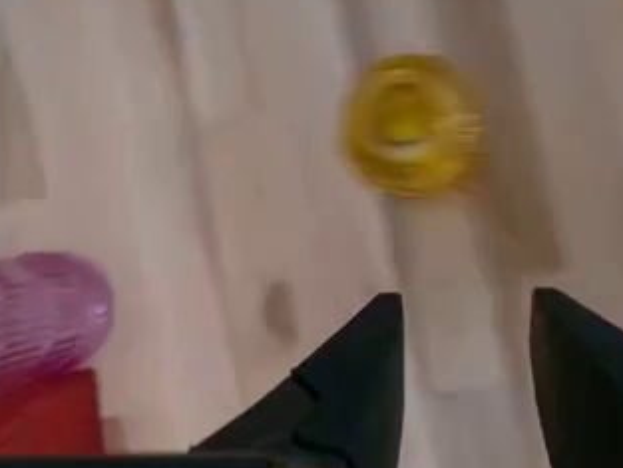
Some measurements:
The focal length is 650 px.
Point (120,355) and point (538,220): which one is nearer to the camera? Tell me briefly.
Going with point (538,220).

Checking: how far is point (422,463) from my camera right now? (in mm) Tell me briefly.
Maybe 333 mm.

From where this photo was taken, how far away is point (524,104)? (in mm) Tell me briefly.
321 mm.

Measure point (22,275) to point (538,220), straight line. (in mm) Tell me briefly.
My estimate is 252 mm.

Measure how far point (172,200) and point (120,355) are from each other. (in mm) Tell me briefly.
90 mm or so.

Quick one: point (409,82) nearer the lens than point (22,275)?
Yes.

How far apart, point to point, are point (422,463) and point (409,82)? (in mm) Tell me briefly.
Just about 198 mm.

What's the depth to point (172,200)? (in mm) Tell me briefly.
Around 369 mm.

